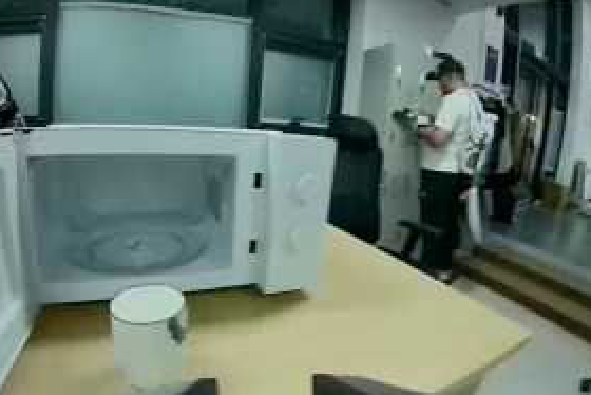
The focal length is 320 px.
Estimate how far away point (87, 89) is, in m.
2.181
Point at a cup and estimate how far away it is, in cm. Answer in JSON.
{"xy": [148, 334], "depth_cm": 28.5}
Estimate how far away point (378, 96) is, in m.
2.485
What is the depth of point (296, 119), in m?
2.881
